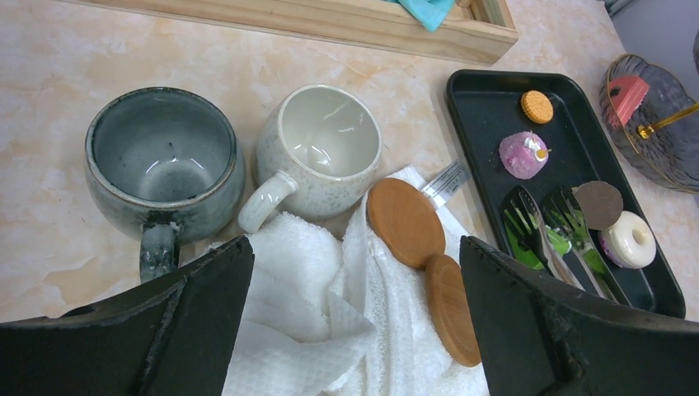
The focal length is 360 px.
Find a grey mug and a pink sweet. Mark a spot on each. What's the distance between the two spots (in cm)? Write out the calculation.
Grey mug: pixel (163, 150), depth ≈ 27.5 cm
Pink sweet: pixel (520, 146), depth ≈ 40.5 cm
Offset in the image plane ≈ 33.8 cm
Depth offset = 40.5 - 27.5 = 13.0 cm
Total distance = √(offset in the image plane² + depth offset²) = √(33.8² + 13.0²) = 36.2 cm
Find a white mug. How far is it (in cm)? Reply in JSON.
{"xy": [319, 143], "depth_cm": 32.1}
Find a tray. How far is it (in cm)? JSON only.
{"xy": [484, 92], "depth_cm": 45.8}
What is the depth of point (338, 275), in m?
0.24
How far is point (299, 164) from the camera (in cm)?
23.5
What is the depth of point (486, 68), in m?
0.48
